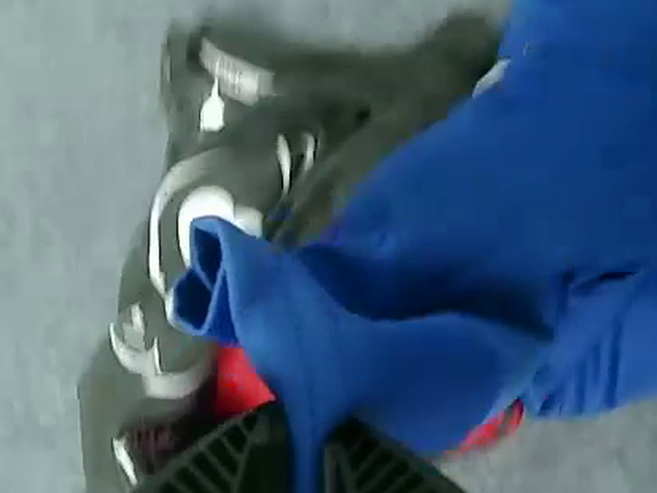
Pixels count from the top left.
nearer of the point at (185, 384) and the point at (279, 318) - the point at (279, 318)
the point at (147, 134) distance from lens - 0.37 m
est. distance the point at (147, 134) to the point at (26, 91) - 0.09 m
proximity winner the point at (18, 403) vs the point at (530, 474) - the point at (530, 474)
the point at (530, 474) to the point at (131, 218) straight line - 0.23 m
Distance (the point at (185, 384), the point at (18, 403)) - 0.15 m
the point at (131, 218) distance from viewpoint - 0.37 m
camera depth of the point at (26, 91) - 0.41 m
